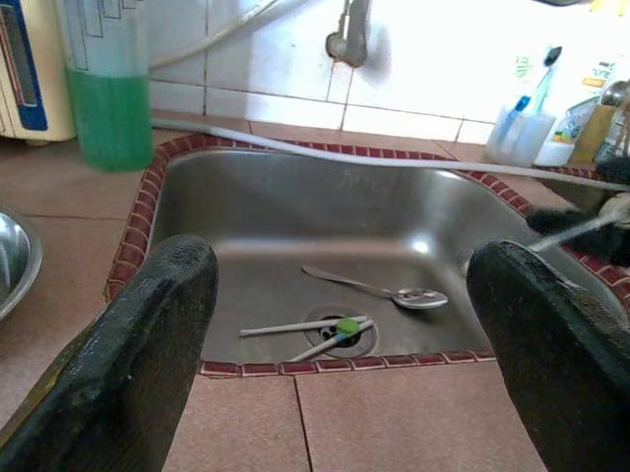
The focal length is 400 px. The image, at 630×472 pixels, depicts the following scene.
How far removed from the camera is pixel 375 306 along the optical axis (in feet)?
1.604

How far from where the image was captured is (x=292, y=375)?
0.203 m

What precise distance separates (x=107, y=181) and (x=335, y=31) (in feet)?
1.082

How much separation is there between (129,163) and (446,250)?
0.408m

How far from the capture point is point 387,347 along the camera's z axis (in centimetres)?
44.3

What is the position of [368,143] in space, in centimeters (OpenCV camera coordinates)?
(7.0, -12.7, 53.6)

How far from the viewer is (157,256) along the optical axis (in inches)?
3.22

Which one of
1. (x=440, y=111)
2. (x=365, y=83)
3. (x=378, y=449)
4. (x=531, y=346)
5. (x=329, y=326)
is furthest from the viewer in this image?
(x=440, y=111)

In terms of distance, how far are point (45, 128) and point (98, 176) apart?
0.053 meters

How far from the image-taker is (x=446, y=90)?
0.571 m

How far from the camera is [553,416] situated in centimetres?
6.9

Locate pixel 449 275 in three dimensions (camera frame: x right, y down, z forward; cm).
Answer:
(17.9, 5.3, 53.5)

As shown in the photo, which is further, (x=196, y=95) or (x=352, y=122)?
(x=352, y=122)

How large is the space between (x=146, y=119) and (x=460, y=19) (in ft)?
1.402

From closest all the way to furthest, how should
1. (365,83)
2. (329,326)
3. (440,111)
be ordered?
(329,326) < (365,83) < (440,111)

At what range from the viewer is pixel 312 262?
52.7cm

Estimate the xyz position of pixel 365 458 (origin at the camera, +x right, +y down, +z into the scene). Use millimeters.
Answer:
(21, 98, 173)

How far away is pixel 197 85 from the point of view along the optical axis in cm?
48.3

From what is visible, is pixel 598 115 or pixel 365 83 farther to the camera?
pixel 598 115

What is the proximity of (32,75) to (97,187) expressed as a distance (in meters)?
0.092

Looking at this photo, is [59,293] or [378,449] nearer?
[378,449]

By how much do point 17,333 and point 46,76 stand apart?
0.687 ft

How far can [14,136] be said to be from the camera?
0.314m
